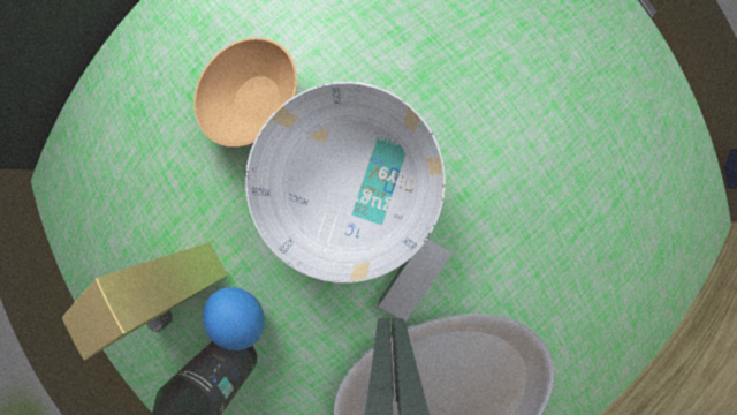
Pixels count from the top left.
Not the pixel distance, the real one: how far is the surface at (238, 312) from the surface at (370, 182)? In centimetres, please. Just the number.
18
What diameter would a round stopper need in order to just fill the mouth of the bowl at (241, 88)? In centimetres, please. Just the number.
11
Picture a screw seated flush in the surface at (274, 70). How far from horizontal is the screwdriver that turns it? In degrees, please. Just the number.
46
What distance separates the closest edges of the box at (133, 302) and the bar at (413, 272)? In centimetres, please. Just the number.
17
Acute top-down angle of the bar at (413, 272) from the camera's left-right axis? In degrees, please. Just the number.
59
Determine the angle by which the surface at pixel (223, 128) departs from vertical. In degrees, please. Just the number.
40
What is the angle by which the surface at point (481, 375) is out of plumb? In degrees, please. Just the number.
90
